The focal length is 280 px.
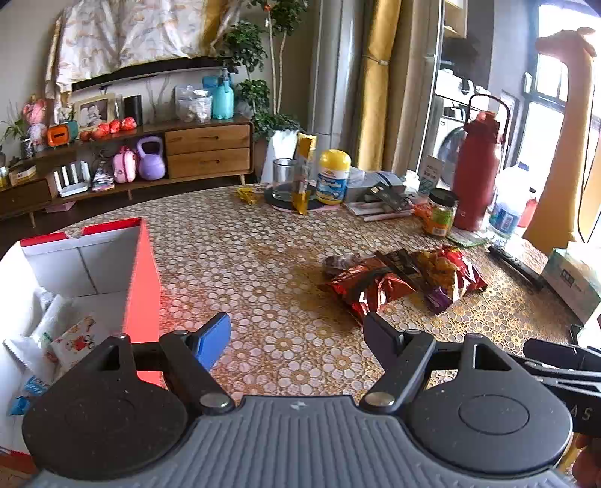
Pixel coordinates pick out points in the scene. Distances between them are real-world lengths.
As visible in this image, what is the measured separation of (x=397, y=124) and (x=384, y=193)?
1122 millimetres

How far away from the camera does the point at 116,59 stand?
3.675 ft

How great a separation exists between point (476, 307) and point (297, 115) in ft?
5.443

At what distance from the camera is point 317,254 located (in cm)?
44.0

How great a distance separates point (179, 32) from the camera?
1.172 meters

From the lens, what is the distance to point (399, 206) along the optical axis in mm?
574

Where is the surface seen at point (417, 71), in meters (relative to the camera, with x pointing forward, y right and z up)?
(1.237, 0.662, 1.005)

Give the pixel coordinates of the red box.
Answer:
(145,278)

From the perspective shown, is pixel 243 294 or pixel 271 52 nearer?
pixel 243 294

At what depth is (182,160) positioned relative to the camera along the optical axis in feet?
4.794

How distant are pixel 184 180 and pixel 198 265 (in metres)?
1.332

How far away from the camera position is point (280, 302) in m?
0.351

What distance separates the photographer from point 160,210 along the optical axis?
53.1cm

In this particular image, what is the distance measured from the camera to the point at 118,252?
0.298 m

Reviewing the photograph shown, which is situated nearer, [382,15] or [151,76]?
[382,15]

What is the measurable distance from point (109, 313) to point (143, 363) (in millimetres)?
283

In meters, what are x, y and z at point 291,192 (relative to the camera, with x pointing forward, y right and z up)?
(0.557, -0.015, 0.118)

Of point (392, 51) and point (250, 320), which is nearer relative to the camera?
point (250, 320)
